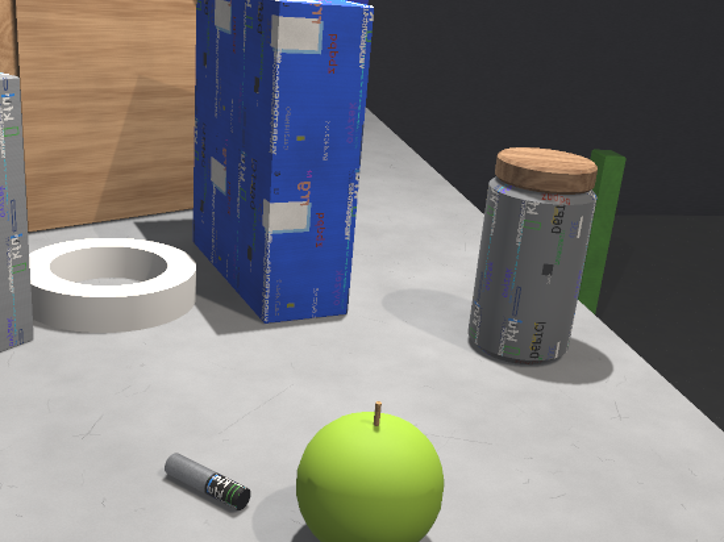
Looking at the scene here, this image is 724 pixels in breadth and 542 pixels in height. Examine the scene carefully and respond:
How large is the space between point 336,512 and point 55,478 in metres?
0.14

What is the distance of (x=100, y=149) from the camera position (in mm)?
715

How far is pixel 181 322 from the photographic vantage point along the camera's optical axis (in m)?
0.56

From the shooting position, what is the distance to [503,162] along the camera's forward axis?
0.52 metres

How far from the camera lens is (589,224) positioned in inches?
20.65

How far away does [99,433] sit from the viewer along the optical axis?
432 mm

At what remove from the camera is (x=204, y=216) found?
676 millimetres

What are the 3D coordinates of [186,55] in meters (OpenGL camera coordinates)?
(-0.150, 0.183, -0.742)

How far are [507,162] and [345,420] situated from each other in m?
0.23

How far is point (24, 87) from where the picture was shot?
2.160 feet

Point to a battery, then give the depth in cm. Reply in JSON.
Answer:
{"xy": [207, 482], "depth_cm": 38.6}

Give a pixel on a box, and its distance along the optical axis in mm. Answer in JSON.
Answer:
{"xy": [279, 144], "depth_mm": 533}

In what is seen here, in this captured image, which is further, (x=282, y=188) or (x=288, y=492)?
(x=282, y=188)

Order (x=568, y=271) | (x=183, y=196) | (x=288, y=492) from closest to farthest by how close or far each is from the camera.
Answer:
(x=288, y=492) < (x=568, y=271) < (x=183, y=196)

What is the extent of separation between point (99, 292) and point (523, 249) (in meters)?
0.26

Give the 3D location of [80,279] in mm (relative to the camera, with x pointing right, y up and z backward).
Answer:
(-199, -6, -616)

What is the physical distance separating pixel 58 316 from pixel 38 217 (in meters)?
0.19

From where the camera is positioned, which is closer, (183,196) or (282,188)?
(282,188)

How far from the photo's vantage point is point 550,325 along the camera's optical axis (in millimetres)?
535
